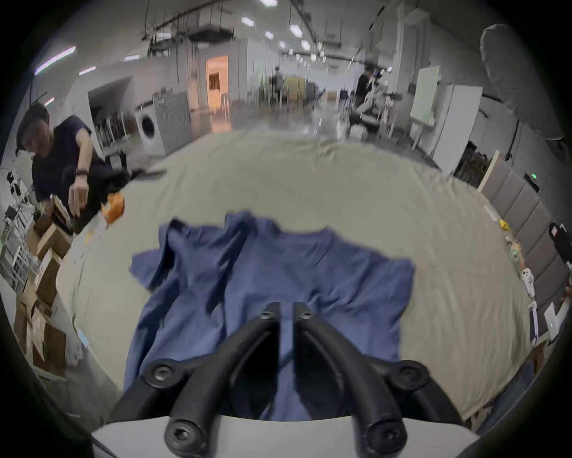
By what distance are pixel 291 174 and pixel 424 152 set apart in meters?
4.036

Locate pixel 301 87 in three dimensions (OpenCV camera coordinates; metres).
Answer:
(0.544, -5.139, 4.714)

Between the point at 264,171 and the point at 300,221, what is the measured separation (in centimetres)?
24.0

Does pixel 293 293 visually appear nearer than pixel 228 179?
Yes

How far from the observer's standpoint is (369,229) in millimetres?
350

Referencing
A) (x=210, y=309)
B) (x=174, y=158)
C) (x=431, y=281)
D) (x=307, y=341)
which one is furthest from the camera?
(x=174, y=158)

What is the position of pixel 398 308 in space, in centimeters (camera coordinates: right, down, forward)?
(18.0, 12.7, 21.6)

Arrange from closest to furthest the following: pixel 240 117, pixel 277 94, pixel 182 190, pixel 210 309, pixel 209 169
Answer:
pixel 210 309 → pixel 182 190 → pixel 209 169 → pixel 240 117 → pixel 277 94

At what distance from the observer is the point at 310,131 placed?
2754 millimetres

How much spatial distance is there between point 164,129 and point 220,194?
2081 mm

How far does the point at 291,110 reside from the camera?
4287 mm

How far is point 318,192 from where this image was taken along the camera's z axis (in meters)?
0.439

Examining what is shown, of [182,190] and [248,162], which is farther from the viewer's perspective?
[248,162]

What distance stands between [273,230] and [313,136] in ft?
2.371

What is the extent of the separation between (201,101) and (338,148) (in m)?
7.393

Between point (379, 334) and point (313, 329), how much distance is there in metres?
0.206

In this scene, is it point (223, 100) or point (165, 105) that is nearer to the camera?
point (165, 105)

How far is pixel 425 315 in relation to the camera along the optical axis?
21.2cm

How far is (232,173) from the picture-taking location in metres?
0.495

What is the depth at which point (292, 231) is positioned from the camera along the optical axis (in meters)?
0.335

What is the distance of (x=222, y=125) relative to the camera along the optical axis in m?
3.083

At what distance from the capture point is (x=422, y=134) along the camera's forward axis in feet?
8.927

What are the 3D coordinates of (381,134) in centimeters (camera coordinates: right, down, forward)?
(217.8, -217.8, 311.1)
